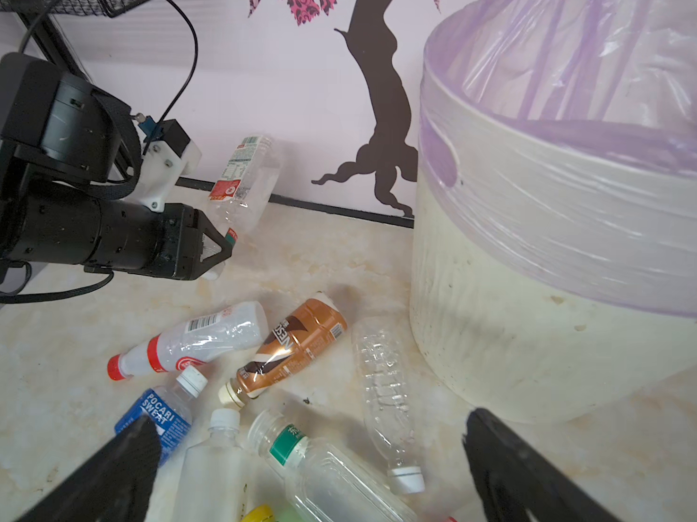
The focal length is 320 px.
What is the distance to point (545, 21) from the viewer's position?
295 millimetres

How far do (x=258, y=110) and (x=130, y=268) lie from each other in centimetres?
35.0

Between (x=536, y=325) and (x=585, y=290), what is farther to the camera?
(x=536, y=325)

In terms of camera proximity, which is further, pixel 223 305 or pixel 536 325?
pixel 223 305

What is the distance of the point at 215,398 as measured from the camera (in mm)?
379

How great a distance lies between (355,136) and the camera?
0.506m

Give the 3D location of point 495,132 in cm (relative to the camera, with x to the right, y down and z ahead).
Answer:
(6.9, -5.8, 16.0)

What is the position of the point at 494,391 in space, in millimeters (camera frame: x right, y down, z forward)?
(134, 114, 321)

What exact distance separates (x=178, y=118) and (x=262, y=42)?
0.245 meters

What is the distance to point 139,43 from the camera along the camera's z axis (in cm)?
47.6

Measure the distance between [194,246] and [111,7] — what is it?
0.717 ft

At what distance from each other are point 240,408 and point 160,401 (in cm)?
8.4

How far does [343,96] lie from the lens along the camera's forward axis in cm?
46.4

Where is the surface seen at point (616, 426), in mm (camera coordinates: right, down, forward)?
(263, 153, 358)

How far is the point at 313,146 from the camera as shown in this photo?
53.6cm

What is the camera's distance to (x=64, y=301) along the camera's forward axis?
46.5 cm

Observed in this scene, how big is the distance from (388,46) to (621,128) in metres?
0.261

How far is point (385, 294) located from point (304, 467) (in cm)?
22.7

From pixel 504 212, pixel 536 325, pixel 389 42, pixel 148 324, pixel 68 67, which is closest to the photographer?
pixel 504 212

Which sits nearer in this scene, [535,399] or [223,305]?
[535,399]

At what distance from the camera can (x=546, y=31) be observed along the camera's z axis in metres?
0.300

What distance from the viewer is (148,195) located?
27.8 cm

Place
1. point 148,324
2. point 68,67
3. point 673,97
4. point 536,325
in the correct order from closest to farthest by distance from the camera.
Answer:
point 536,325
point 673,97
point 148,324
point 68,67
